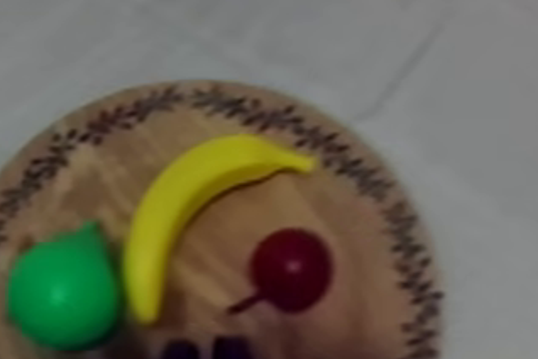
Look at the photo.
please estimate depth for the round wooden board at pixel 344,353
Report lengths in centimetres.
About 38.1 centimetres
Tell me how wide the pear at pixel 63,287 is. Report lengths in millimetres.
About 65 millimetres
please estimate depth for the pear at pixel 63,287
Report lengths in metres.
About 0.351 metres
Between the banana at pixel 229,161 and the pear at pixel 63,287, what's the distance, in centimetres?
About 12.7 centimetres
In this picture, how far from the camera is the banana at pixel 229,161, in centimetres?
About 40.2 centimetres
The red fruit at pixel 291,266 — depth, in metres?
About 0.365 metres
